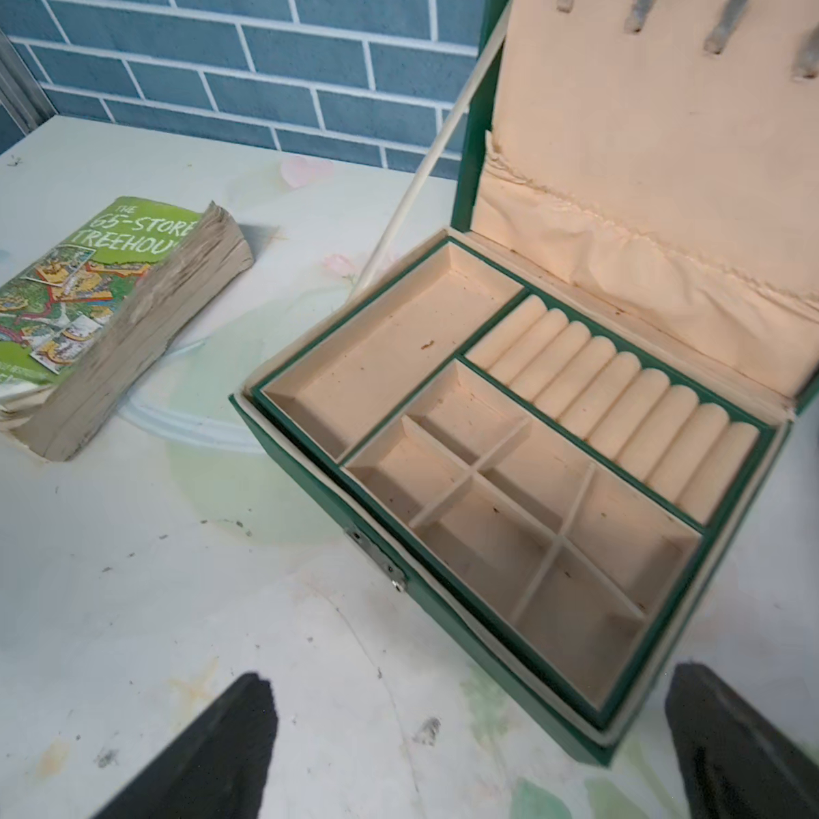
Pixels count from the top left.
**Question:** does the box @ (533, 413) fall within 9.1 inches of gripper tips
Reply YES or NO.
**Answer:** YES

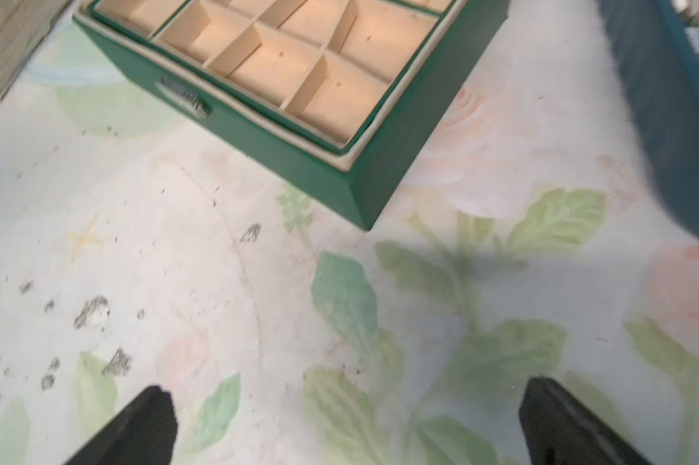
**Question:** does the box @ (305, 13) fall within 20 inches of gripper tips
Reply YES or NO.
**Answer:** YES

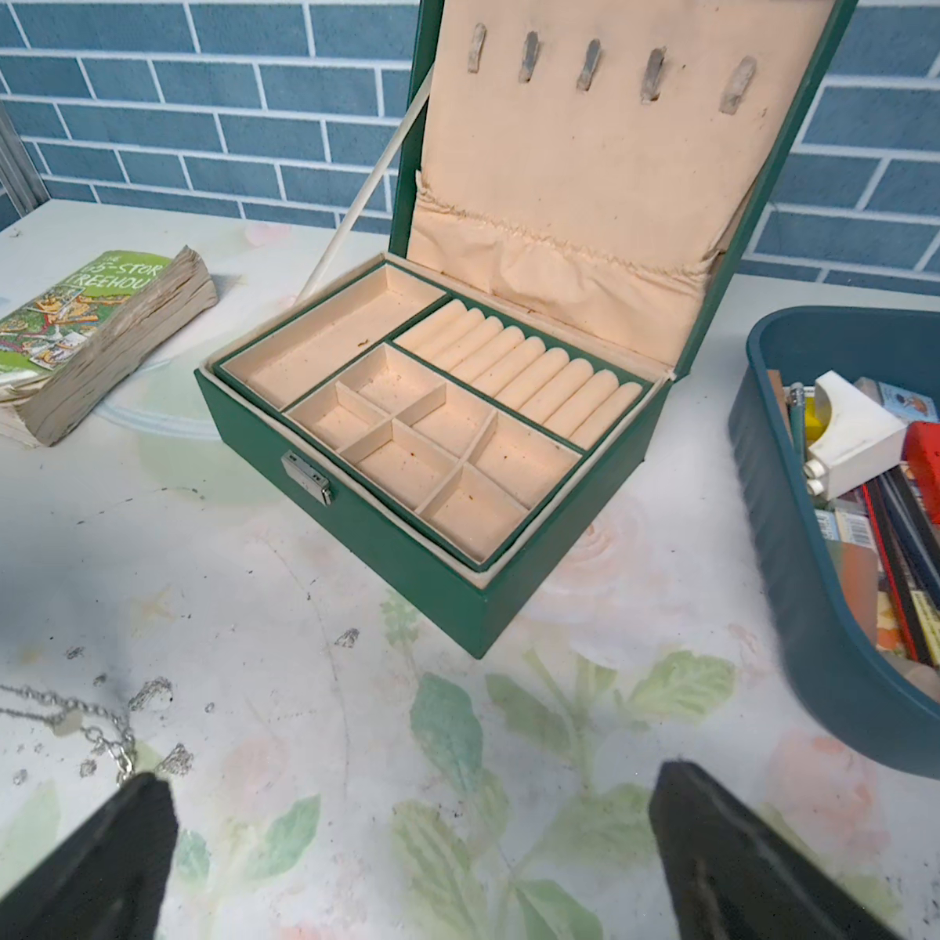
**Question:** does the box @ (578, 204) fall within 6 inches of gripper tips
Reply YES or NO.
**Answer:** NO

